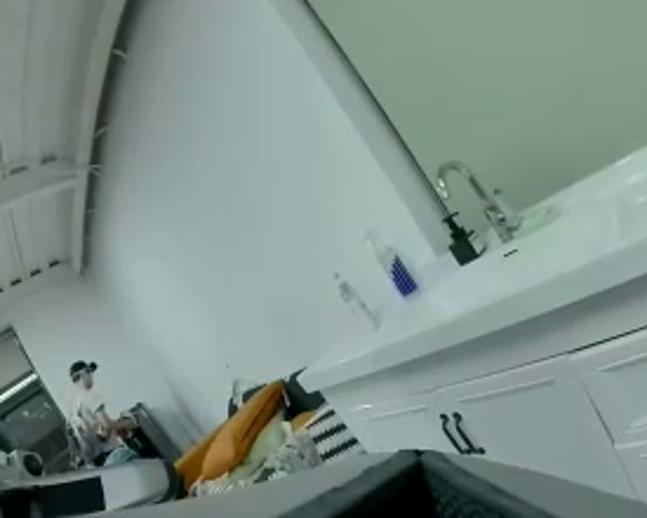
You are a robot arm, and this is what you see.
Query: If I drew a straight line from the spot at pixel (257, 229) to the cabinet doors at (492, 424), how long would it be? Use a full sentence.
Result: The Euclidean distance from the spot at pixel (257, 229) to the cabinet doors at (492, 424) measures 1311 mm.
Query: If I drew a straight line from the spot at pixel (264, 67) to the spot at pixel (591, 323), how long would it be? Use a full sentence.
Result: The Euclidean distance from the spot at pixel (264, 67) to the spot at pixel (591, 323) measures 1340 mm.
Query: If I drew a straight line from the spot at pixel (135, 392) to the spot at pixel (488, 76), how long would it be? Use a full sentence.
Result: The Euclidean distance from the spot at pixel (135, 392) to the spot at pixel (488, 76) measures 4410 mm.
Query: If I drew a straight line from the spot at pixel (544, 453) to the spot at pixel (417, 344), how long would it be? Use a full sentence.
Result: The Euclidean distance from the spot at pixel (544, 453) to the spot at pixel (417, 344) measures 351 mm.
Query: The cabinet doors at (492, 424) vs the spot at pixel (591, 323), which is nearer the lens? Use a full sentence.
Result: Of the cabinet doors at (492, 424) and the spot at pixel (591, 323), the camera is closer to the spot at pixel (591, 323).
Query: Is the distance from the camera to the spot at pixel (417, 344) greater than the distance to the spot at pixel (257, 229)?
Result: no
